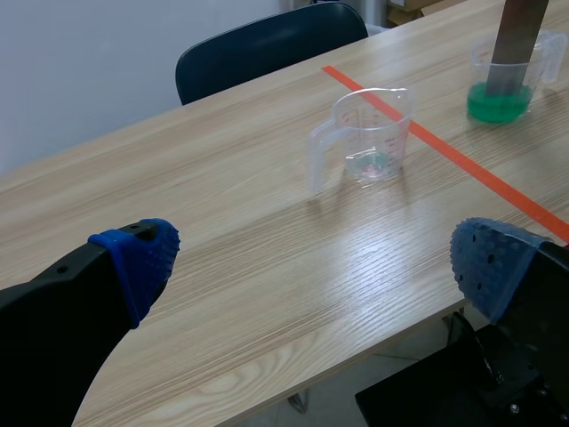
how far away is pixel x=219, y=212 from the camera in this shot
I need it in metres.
approx. 0.452 metres

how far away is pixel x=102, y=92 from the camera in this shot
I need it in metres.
approx. 0.841 metres

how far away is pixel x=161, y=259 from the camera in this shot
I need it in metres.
approx. 0.101 metres

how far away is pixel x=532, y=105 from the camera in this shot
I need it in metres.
approx. 0.482 metres

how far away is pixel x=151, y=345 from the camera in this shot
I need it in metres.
approx. 0.337 metres

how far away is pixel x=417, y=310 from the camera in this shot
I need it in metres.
approx. 0.310 metres

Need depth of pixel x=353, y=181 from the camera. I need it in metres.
approx. 0.445 metres

